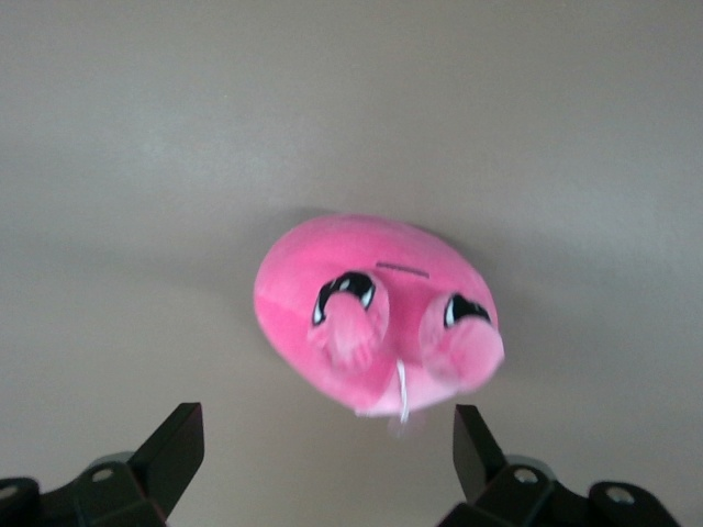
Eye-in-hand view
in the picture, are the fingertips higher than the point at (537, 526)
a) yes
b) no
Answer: a
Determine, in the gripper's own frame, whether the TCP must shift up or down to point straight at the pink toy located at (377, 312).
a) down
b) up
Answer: b
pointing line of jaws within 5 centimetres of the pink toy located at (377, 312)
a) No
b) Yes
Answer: b
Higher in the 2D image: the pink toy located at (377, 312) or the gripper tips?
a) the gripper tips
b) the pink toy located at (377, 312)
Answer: b
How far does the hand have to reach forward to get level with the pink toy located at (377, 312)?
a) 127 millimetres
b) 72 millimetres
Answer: b
